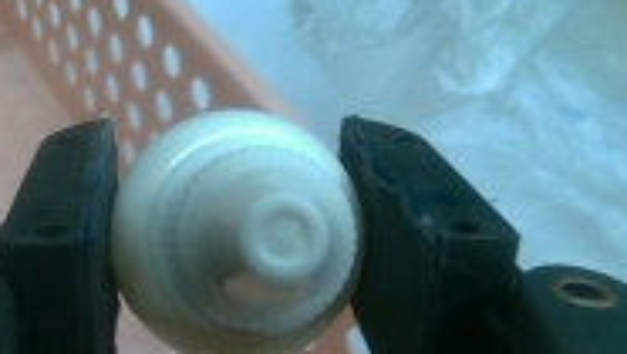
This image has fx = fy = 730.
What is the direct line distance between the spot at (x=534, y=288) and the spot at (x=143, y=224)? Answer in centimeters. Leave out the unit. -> 4.7
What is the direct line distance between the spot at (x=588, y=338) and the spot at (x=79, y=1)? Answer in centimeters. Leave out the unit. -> 20.7
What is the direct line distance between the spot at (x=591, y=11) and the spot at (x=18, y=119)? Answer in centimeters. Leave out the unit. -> 29.8
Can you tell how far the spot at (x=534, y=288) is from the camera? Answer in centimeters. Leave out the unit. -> 8.1
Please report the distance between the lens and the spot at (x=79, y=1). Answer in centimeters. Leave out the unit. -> 23.7
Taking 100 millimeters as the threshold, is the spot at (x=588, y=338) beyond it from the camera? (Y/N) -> N
